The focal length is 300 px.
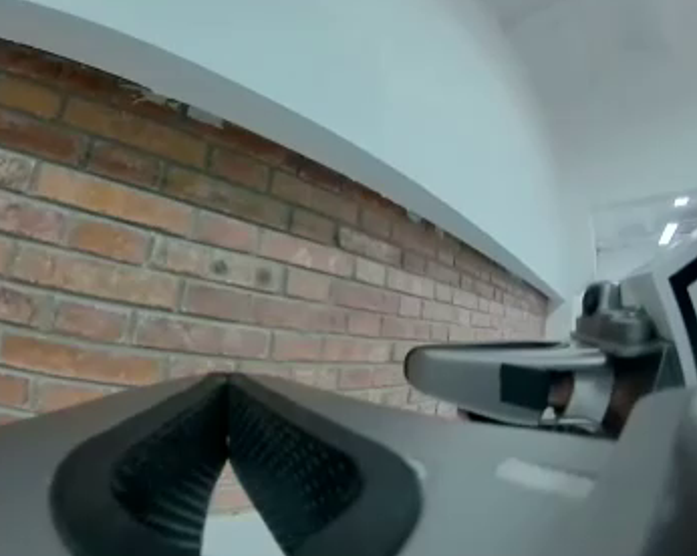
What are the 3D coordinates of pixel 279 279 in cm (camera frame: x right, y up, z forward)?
(-11.8, -0.3, 52.6)

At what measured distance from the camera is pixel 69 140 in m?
0.257

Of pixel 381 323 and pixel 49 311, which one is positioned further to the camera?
pixel 381 323

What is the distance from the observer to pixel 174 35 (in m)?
0.239

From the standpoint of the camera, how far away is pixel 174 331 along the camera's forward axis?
387 mm

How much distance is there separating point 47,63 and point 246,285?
467 millimetres

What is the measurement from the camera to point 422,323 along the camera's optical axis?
89.9 centimetres

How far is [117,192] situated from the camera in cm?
31.5

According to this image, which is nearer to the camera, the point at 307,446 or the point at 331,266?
the point at 307,446

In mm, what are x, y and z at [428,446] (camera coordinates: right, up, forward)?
(19, -37, 69)

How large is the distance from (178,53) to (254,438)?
373mm

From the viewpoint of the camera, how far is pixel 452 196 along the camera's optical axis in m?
0.717

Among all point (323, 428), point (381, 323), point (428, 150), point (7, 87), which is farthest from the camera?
point (381, 323)

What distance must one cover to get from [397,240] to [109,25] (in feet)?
2.408

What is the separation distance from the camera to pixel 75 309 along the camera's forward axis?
28.2 cm

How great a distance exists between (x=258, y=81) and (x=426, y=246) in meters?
0.688

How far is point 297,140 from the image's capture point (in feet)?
1.490

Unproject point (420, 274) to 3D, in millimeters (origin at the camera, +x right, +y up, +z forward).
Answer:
(197, 7, 886)

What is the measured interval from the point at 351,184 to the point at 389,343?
0.391 m

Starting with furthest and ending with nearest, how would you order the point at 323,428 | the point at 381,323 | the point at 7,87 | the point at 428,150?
1. the point at 381,323
2. the point at 428,150
3. the point at 7,87
4. the point at 323,428

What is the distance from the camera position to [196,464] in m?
0.084

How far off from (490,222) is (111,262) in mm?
956

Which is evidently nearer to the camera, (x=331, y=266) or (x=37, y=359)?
(x=37, y=359)
